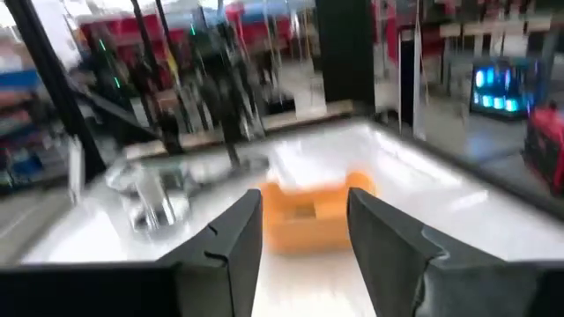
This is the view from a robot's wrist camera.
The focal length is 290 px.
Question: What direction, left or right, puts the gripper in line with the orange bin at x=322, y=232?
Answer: right

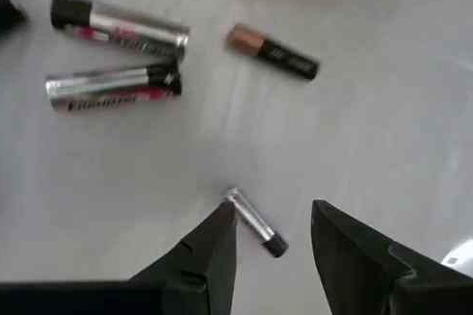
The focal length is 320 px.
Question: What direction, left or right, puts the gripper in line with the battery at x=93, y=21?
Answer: left

